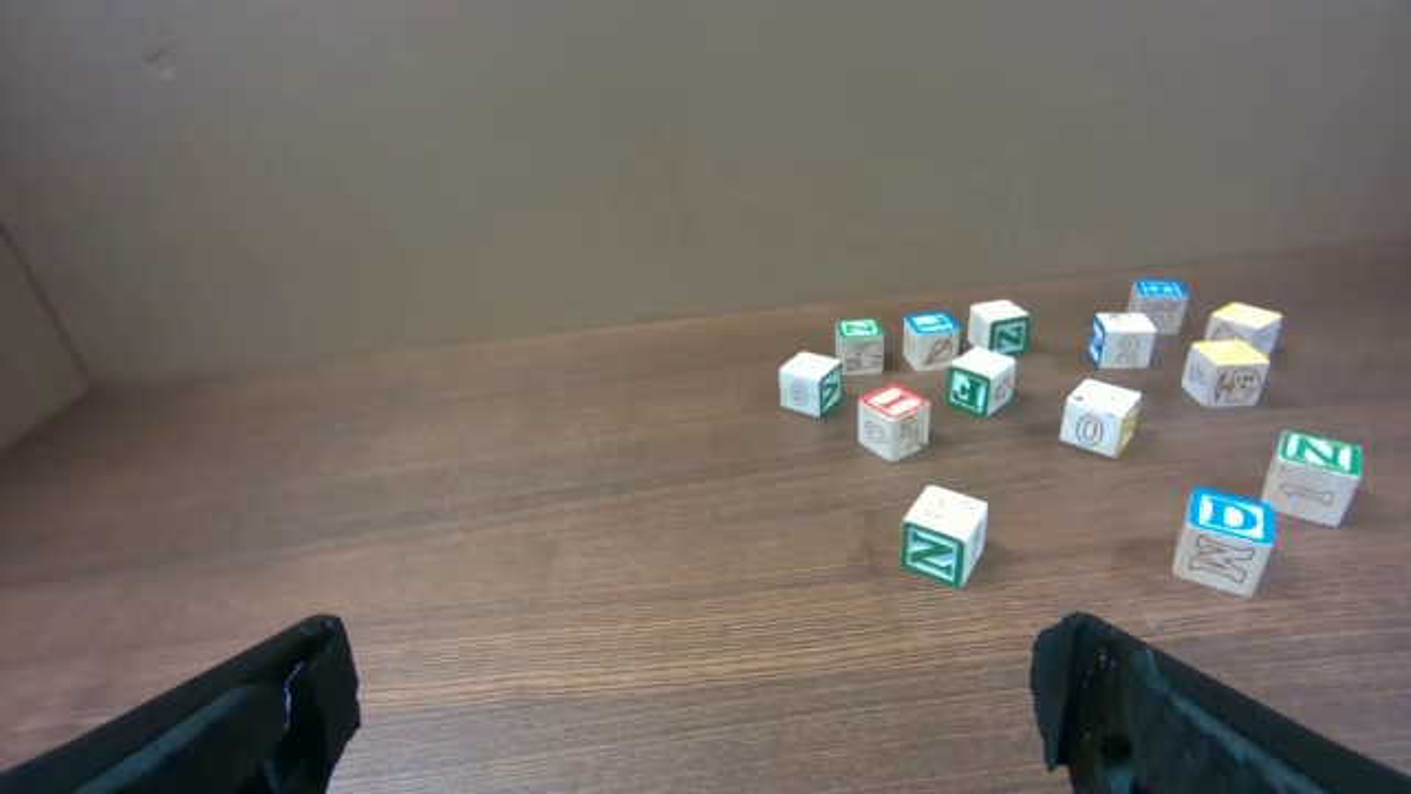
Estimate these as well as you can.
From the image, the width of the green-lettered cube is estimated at 3.7 centimeters.
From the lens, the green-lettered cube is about 31.9 centimeters away.
